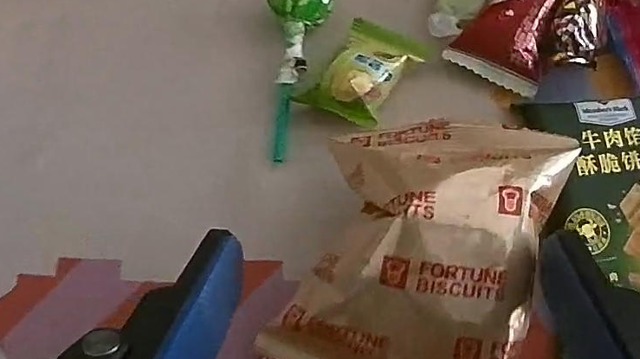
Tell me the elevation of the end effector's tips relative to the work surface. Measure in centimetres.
roughly 1.6 cm
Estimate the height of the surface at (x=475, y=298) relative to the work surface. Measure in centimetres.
roughly 3.0 cm
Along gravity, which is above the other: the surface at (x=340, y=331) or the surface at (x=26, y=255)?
the surface at (x=340, y=331)
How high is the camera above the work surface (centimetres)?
roughly 14.1 cm
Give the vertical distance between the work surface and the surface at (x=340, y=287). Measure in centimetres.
roughly 2.6 cm
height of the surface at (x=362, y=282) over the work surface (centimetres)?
roughly 3.0 cm
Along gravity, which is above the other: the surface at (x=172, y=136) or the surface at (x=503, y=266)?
the surface at (x=503, y=266)
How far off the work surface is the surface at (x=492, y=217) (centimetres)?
roughly 3.7 cm
